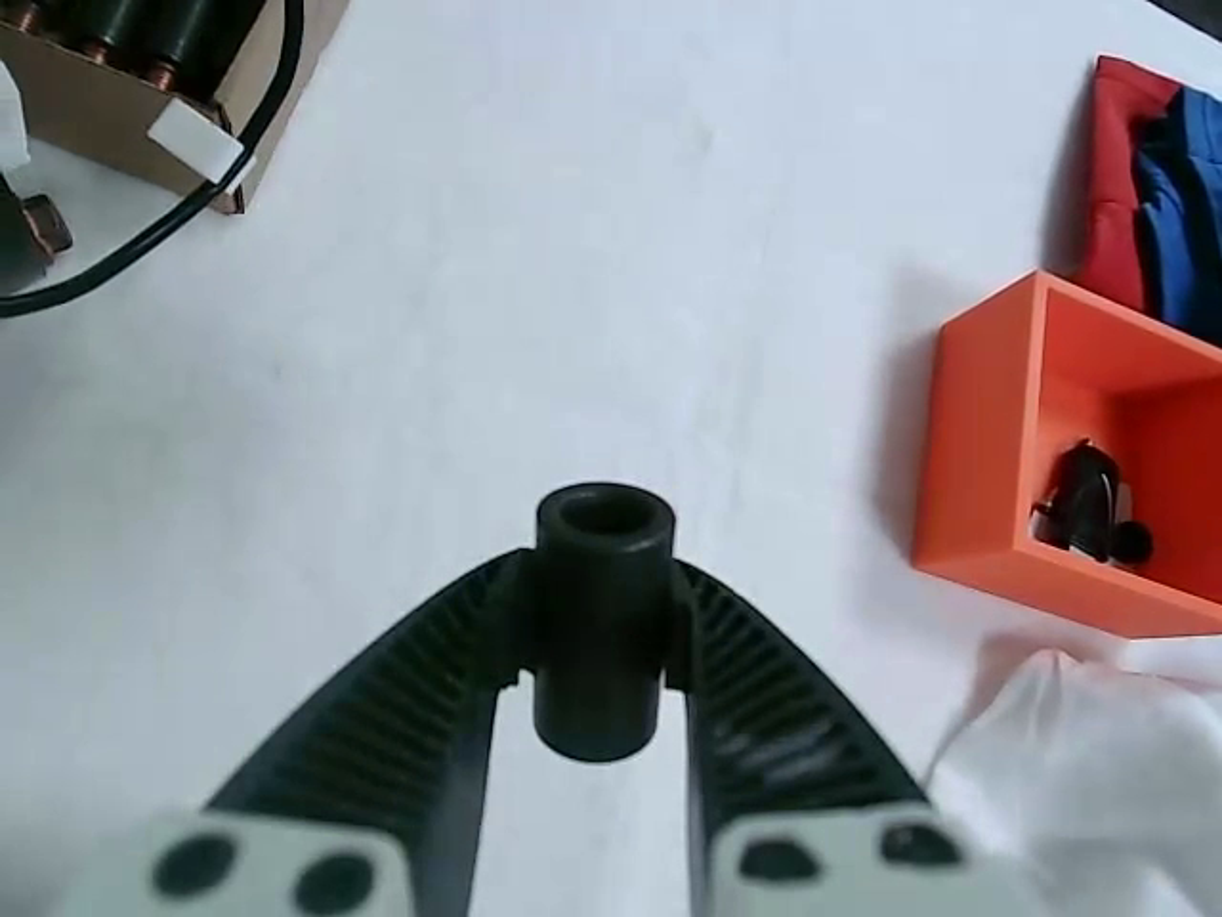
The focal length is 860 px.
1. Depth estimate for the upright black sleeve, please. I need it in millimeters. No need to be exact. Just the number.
122
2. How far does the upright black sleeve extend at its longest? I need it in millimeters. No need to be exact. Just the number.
42
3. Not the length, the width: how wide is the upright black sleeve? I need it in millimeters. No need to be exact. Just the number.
21
